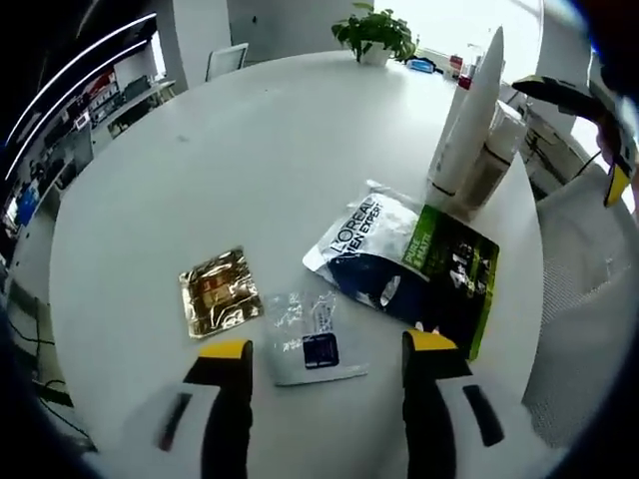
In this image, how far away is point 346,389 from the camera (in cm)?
10.8

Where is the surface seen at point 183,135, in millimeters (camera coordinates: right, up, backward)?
(-272, 200, -304)

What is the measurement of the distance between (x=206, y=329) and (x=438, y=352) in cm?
14.9

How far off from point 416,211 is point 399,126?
0.195 metres

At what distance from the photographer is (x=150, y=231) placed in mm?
177

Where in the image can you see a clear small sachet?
(308, 337)

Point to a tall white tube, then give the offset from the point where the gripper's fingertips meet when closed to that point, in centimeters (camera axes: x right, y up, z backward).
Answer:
(470, 111), offset (10.2, 13.7, 2.7)

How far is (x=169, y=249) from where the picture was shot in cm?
16.4

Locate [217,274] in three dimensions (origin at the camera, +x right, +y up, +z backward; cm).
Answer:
(-8.6, -2.9, -15.2)

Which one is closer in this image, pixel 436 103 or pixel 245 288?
pixel 245 288

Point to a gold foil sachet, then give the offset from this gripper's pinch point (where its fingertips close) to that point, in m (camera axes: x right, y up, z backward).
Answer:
(217, 291), offset (-0.080, 0.010, -0.020)

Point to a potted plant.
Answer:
(375, 32)

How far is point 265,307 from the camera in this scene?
5.49 inches

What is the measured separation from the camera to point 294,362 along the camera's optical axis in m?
0.118

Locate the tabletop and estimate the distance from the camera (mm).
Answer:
[230, 170], 226 mm

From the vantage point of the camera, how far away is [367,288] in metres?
0.145

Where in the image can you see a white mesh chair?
(584, 300)

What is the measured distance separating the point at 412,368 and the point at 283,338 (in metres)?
0.086

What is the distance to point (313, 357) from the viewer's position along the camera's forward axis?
12.1 cm

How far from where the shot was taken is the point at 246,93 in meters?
0.416

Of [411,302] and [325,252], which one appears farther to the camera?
[325,252]

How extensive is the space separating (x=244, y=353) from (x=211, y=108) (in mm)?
518

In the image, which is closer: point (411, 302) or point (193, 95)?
point (411, 302)
